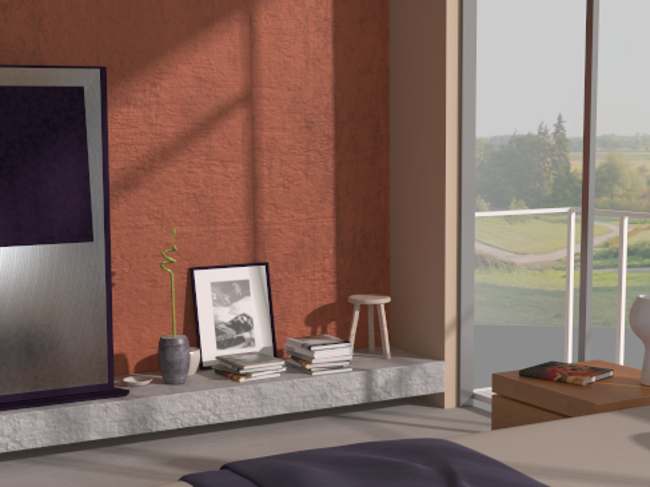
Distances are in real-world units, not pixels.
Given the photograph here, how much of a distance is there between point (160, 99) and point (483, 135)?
17388 mm

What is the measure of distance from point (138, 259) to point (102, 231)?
1.90 ft

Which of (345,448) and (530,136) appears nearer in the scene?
(345,448)

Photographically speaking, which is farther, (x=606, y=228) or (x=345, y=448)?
(x=606, y=228)

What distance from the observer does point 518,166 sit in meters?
23.1

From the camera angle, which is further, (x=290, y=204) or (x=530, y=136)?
(x=530, y=136)

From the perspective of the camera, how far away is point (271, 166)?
6574mm

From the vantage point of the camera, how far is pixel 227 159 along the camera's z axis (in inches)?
254

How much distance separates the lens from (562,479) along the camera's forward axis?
3.28 m

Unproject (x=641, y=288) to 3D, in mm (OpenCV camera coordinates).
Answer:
(6104, 880, 22806)

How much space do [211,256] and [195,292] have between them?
221 mm

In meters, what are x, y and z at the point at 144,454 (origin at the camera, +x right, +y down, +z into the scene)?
(-0.87, 1.02, 5.69)

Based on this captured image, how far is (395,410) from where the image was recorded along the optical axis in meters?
6.53

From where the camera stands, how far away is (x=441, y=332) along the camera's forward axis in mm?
6548

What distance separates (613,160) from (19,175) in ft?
60.9

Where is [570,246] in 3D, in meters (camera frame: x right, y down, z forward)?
(1.43, 0.02, 6.88)

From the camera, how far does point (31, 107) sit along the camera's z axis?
5525 millimetres

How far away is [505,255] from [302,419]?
17322mm

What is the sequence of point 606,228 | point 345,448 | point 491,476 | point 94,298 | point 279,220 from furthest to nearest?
point 606,228, point 279,220, point 94,298, point 345,448, point 491,476

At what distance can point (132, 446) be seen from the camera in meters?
5.84

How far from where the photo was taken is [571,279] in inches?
272

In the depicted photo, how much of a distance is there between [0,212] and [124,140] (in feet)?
3.04

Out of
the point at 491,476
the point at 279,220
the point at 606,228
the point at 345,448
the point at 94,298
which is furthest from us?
the point at 606,228
